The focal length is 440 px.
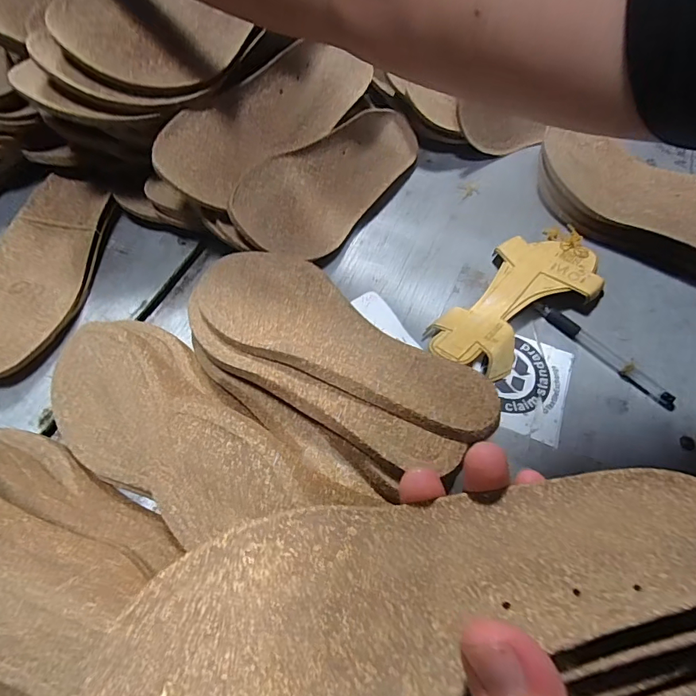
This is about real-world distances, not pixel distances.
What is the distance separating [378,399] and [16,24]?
1.170 ft

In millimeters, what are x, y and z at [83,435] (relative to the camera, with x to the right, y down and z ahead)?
(-173, 57, 285)

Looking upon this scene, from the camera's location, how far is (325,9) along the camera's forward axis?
206mm

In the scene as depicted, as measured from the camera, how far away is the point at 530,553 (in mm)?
164

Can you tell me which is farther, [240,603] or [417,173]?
[417,173]

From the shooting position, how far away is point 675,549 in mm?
159

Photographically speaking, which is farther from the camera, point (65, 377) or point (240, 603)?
point (65, 377)

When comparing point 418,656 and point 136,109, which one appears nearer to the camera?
point 418,656

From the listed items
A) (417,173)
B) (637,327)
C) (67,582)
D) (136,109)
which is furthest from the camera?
(417,173)

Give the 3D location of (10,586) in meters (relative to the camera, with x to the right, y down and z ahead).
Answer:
(-0.159, 0.112, 0.205)

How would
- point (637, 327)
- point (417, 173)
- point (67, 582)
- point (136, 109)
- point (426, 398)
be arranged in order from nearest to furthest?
point (67, 582), point (426, 398), point (136, 109), point (637, 327), point (417, 173)

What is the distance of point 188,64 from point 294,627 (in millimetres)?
365

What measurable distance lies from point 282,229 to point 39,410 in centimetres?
22.8

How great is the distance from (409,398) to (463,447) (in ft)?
0.138

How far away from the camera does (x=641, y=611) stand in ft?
0.417

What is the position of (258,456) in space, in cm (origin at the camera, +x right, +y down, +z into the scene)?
(-5.0, 6.0, 24.0)

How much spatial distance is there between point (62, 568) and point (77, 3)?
0.344 metres

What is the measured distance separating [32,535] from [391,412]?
0.198m

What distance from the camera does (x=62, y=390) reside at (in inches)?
11.85

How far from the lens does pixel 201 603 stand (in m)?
0.163

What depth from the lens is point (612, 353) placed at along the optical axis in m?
0.363

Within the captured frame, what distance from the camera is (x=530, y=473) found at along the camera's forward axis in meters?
0.191

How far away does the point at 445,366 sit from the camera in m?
0.283
